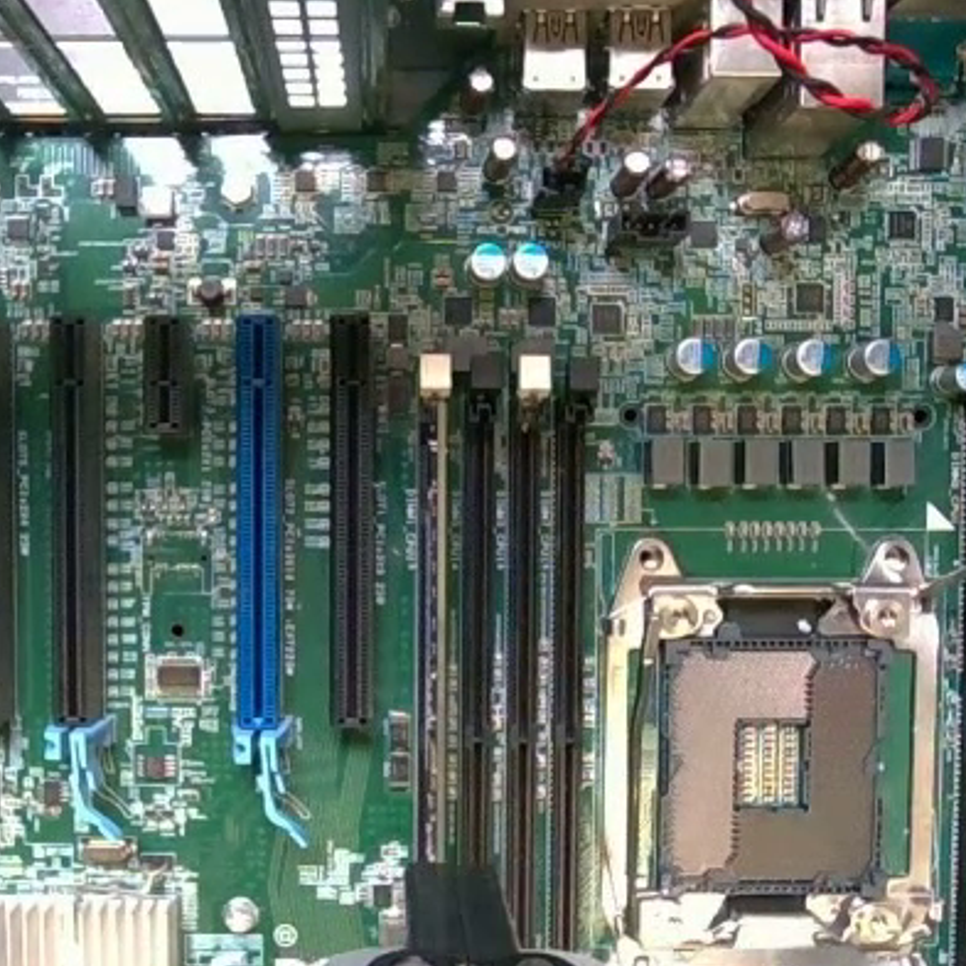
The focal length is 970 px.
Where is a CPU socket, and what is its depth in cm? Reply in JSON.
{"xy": [770, 768], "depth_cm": 22.1}
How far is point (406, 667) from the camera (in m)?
0.22
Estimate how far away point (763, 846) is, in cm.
22.1
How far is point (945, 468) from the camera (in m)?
0.22
